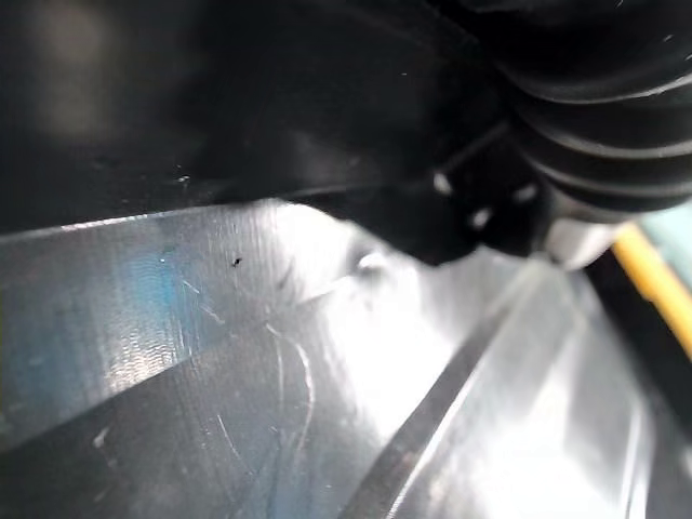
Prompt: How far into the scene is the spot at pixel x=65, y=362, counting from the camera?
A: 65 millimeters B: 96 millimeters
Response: A

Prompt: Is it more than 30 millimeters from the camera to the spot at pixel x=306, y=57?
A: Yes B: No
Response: A

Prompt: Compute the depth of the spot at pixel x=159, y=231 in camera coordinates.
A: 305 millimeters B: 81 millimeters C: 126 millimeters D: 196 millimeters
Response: B

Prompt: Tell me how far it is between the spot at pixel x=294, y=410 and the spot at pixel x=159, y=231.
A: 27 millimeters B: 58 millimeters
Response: B

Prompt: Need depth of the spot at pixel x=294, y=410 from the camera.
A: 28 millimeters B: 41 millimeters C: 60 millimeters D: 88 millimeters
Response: D

